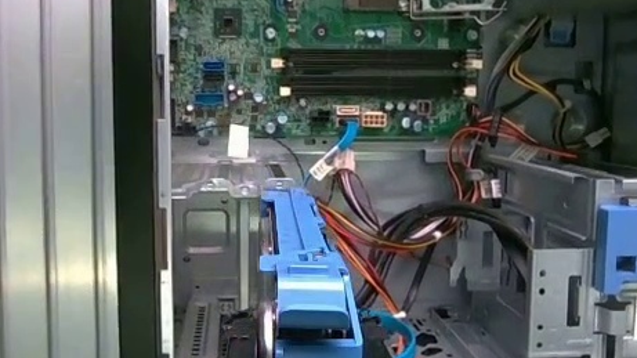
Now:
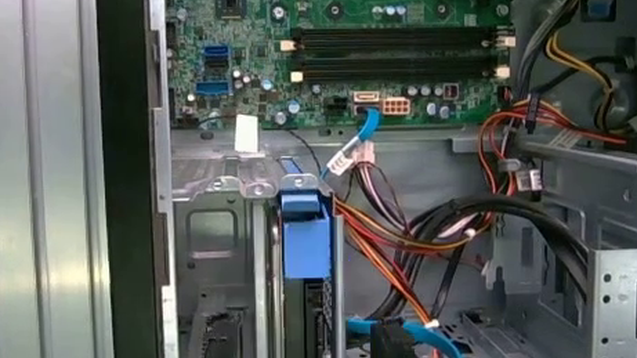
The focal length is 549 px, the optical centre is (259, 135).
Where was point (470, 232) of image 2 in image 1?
[437, 234]
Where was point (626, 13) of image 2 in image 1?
[585, 39]
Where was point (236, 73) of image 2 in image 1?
[231, 87]
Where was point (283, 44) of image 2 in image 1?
[274, 62]
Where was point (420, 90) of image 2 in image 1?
[396, 105]
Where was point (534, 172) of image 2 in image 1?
[494, 181]
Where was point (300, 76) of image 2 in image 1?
[288, 91]
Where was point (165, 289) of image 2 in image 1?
[163, 273]
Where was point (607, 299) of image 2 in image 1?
[542, 291]
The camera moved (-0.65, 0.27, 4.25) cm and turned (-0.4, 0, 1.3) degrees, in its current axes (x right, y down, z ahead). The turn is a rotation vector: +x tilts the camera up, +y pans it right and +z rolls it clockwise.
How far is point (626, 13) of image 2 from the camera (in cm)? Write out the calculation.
Same point in image 1: (585, 39)
Lens distortion: small
Corrected for the turn = (585, 39) rotated by (0.4, 0, -1.3) degrees = (583, 28)
Disparity in x = 583 - 626 = -43 px
Pixels from centre = 583 - 259 = 324 px
Depth = (focal length * move right - pixels from centre * move ahead) / disparity = (549 * (-0.65) - 324 * 4.25) / (-43) = (-356.85 - 1377) / (-43) = -1733.85 / (-43) = 40.3 cm
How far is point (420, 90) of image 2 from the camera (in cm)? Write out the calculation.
Same point in image 1: (396, 105)
Lens distortion: small
Corrected for the turn = (396, 105) rotated by (0.4, 0, -1.3) degrees = (395, 98)
Disparity in x = 395 - 420 = -25 px
Pixels from centre = 395 - 259 = 136 px
Depth = (focal length * move right - pixels from centre * move ahead) / disparity = (549 * (-0.65) - 136 * 4.25) / (-25) = (-356.85 - 578) / (-25) = -934.85 / (-25) = 37.4 cm
